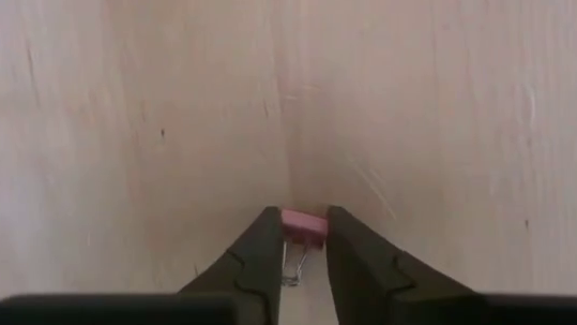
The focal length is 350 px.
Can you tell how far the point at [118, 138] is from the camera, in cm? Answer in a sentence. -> In camera coordinates, the point at [118, 138] has a depth of 9.8 centimeters.
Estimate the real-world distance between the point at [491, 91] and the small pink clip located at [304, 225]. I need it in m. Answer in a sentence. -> The actual distance between the point at [491, 91] and the small pink clip located at [304, 225] is close to 0.063 meters.
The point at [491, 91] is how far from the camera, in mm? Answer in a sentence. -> The z-distance from the camera to the point at [491, 91] is 99 millimeters.
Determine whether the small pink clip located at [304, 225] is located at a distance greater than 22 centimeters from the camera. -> No
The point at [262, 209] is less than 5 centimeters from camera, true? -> No
